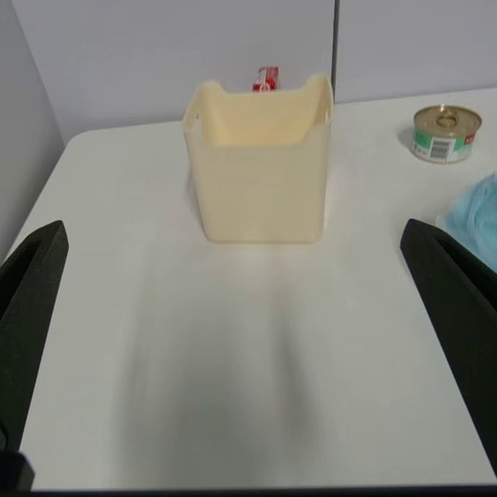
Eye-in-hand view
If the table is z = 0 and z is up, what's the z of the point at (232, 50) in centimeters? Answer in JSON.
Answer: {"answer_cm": 8}
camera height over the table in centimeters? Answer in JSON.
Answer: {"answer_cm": 28}
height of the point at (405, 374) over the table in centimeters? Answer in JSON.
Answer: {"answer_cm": 0}
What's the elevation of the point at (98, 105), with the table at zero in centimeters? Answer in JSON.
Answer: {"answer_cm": 3}
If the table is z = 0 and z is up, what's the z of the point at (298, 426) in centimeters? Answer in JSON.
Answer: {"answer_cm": 0}
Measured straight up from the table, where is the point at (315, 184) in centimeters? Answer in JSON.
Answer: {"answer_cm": 7}
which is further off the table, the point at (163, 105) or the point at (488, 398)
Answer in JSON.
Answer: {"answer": "point at (488, 398)"}
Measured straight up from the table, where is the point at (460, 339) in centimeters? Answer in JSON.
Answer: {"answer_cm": 19}
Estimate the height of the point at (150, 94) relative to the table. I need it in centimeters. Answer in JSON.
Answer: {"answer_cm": 4}
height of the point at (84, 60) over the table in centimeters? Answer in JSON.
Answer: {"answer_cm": 10}
